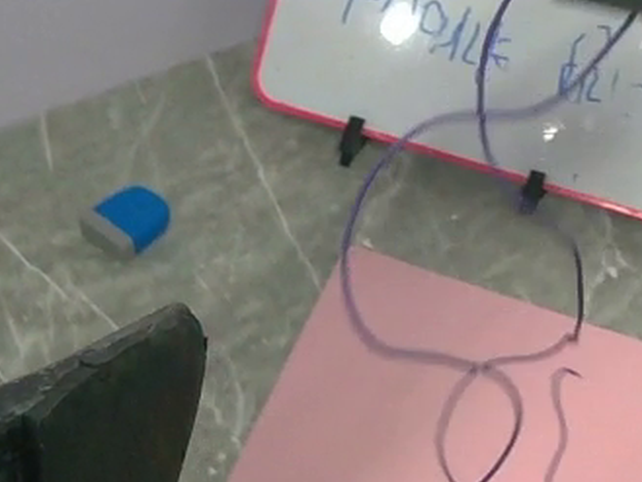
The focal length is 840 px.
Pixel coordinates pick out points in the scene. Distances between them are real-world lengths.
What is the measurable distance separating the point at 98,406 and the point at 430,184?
0.598 m

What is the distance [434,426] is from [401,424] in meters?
0.022

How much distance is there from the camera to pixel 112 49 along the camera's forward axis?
2.385 feet

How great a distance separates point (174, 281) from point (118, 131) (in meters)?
0.161

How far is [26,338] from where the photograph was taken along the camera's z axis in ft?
1.921

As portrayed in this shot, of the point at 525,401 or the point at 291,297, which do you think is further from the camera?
the point at 291,297

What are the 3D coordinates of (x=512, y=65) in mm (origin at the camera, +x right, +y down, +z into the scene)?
(152, -138, 647)

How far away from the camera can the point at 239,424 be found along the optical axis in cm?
55.0

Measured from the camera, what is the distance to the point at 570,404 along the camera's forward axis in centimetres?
56.5

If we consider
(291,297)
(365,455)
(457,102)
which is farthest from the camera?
(457,102)

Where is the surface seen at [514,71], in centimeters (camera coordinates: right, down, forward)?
(15.3, -13.4, 64.7)

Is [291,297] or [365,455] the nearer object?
[365,455]

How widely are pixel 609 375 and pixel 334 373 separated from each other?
0.195 meters

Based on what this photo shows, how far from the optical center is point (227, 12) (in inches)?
30.31

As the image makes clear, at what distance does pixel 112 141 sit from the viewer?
706 millimetres

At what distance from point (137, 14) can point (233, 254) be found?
0.229 metres

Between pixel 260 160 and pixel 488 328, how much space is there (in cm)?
23.4

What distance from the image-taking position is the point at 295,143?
2.350 ft

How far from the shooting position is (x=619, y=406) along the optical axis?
564 millimetres

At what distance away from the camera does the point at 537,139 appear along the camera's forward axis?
25.54 inches

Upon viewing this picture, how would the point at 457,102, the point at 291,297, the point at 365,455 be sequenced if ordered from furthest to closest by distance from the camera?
the point at 457,102
the point at 291,297
the point at 365,455

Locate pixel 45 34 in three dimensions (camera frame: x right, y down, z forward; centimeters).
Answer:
(-20.6, -15.9, 68.4)
